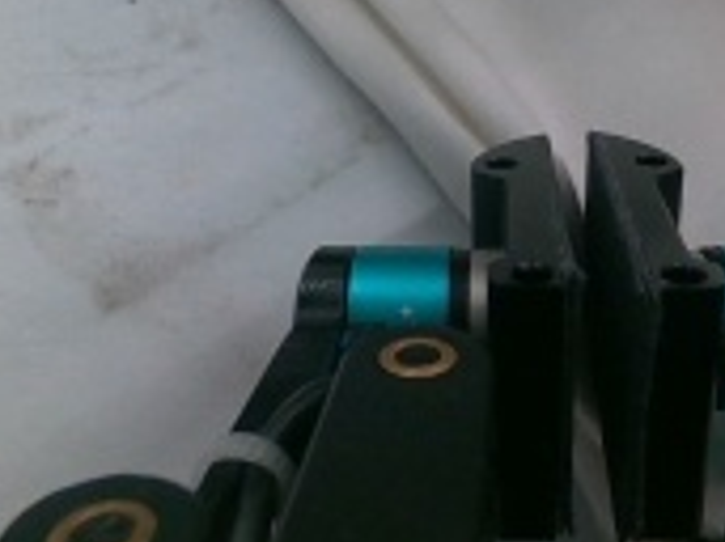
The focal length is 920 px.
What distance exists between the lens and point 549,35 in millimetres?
121

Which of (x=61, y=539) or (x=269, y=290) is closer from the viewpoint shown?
(x=61, y=539)

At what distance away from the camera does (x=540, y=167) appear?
9.2 centimetres

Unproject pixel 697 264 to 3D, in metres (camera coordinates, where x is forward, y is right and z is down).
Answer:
(0.077, 0.029, -0.001)

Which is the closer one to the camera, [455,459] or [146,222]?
[455,459]

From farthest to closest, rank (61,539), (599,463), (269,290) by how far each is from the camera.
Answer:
(269,290), (599,463), (61,539)

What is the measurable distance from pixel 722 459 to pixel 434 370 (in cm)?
2.9

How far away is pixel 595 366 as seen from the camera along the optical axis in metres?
0.093

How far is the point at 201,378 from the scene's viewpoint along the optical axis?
0.353 feet

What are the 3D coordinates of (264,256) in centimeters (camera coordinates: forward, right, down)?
(11.5, -1.1, -0.2)

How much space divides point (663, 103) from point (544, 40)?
18 mm

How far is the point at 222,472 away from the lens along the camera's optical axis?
0.227ft

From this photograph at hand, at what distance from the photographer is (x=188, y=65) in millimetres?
127

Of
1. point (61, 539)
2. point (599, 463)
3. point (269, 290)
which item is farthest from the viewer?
point (269, 290)

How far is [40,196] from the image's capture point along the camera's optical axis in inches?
4.58

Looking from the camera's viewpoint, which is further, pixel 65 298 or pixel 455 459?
pixel 65 298

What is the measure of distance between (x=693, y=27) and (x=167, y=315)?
0.081 meters

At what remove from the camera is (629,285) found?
81mm

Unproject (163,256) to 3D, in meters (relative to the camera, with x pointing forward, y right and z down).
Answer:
(0.114, -0.023, -0.002)

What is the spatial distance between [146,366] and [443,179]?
3.9cm

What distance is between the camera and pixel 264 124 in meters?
0.123

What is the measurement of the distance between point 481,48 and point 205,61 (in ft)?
0.123
